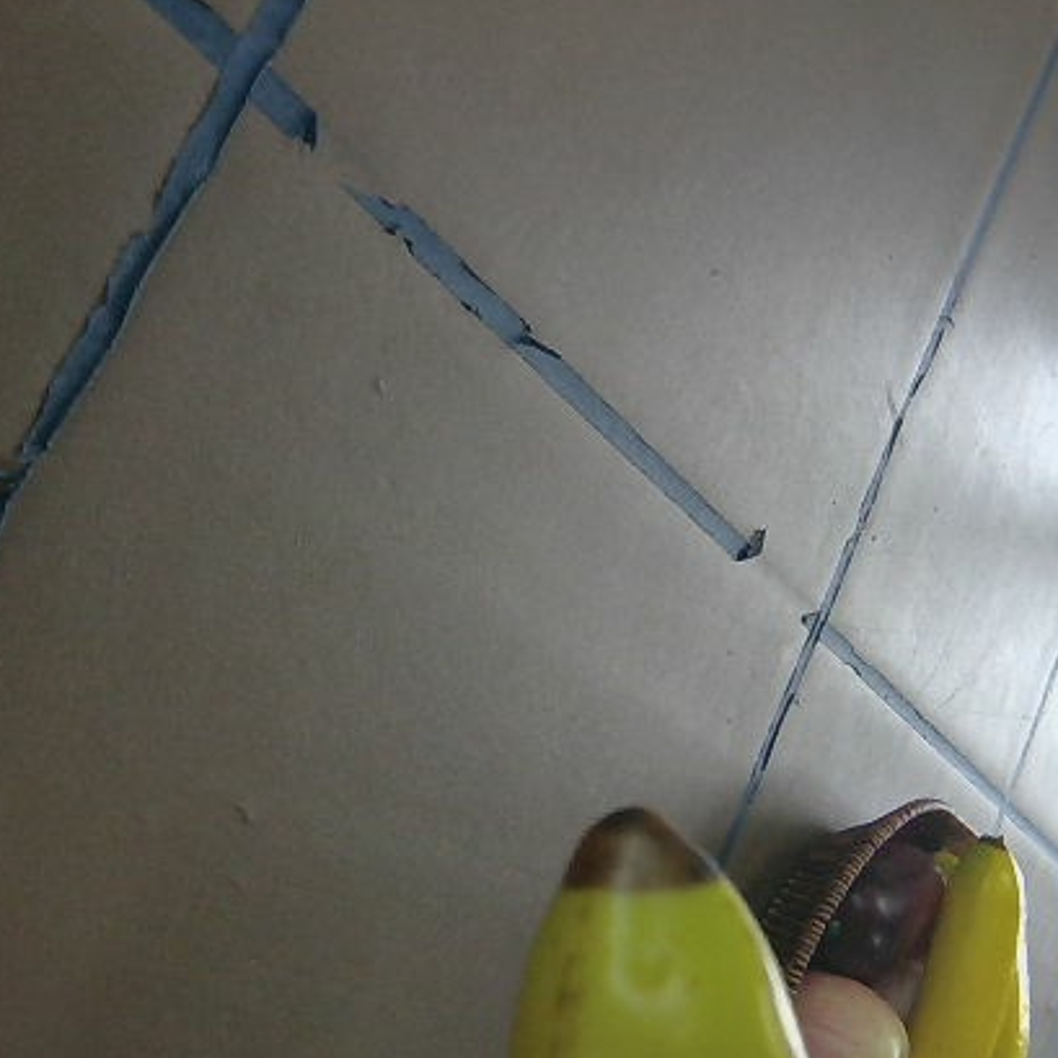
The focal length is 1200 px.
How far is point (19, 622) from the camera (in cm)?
27.2
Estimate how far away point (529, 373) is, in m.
0.386
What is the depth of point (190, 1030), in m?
0.338
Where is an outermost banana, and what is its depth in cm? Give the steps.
Location: (655, 1028)
Endpoints: (526, 977), (779, 977)
Apparent size = 779 - 526 = 253 px
Physical size: about 3.6 cm
Distance = focal length * physical size / apparent size = 1200 * 3.6 / 253 = 17.1 cm
